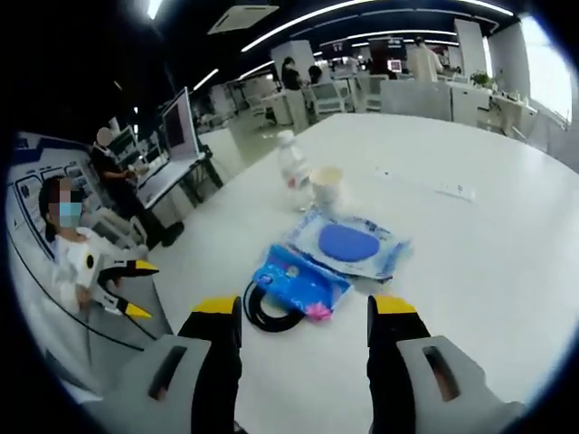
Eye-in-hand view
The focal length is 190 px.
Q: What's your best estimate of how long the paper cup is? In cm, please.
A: 8.4 cm.
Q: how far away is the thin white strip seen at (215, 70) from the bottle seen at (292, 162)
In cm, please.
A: 548.1 cm.
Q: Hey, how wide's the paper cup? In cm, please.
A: 5.6 cm.
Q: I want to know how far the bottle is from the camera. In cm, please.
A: 35.5 cm.
